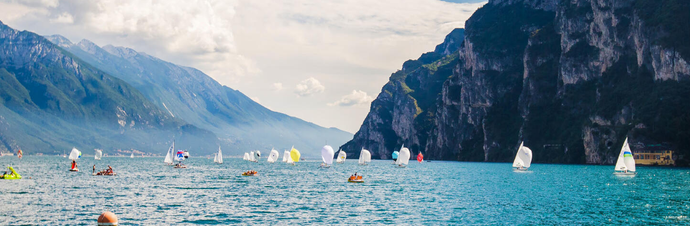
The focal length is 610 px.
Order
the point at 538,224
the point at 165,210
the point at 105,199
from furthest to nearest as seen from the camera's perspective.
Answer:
1. the point at 105,199
2. the point at 165,210
3. the point at 538,224

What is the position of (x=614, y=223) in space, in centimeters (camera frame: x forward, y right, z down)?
(4856, 2222, 917)

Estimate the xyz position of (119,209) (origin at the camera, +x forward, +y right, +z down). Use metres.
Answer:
(61.29, -22.01, 9.51)

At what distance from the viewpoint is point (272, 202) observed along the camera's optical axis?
7065 centimetres

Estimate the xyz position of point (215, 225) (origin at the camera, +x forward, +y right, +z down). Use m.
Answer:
(49.07, -10.28, 9.00)

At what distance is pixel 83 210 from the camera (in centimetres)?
5961

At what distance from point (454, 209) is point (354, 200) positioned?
15.1 metres

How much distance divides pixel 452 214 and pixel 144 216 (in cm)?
2794

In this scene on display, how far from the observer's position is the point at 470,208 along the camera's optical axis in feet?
207

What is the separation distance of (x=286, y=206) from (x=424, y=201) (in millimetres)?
16284

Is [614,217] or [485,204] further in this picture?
[485,204]

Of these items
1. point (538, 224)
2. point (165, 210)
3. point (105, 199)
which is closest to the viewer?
point (538, 224)

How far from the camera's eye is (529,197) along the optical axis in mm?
77444

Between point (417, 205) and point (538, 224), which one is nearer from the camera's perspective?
point (538, 224)

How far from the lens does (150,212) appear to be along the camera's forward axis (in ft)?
192

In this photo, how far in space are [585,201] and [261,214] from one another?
38330mm

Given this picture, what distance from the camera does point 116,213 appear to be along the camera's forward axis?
57544 mm

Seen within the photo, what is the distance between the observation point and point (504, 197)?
253 feet

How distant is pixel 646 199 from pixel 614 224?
27.2 meters

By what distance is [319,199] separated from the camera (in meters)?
73.3

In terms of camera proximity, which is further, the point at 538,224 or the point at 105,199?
the point at 105,199

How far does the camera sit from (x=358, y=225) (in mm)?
49007

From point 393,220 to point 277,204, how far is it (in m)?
20.0
